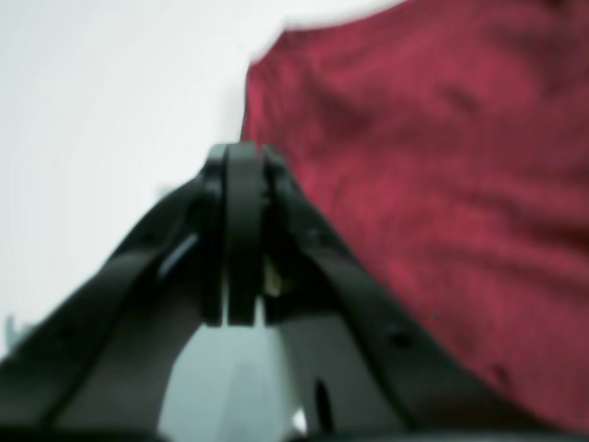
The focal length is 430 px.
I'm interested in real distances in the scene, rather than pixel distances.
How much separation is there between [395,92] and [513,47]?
0.06m

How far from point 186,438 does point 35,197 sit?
4.94 inches

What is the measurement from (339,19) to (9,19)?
6.83 inches

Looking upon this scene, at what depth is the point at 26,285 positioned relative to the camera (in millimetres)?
178

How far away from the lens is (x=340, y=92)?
186 mm

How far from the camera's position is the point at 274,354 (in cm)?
16.9

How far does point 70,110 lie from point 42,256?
7.2 centimetres

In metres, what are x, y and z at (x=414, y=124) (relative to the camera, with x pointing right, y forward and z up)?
(0.051, 0.189, 0.042)

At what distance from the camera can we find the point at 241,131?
0.602ft

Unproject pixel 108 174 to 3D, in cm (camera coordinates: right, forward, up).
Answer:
(-8.6, 18.7, 2.2)

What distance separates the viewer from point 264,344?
0.17 m

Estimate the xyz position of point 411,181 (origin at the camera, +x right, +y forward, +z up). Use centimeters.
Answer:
(4.8, 18.5, 1.7)

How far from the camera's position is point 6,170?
18.8 cm

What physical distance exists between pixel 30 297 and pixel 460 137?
20.0cm

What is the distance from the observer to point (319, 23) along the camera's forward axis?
0.647 feet

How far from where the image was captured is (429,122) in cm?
18.9

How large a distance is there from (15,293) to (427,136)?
7.63 inches

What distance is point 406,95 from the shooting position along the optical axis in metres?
0.19
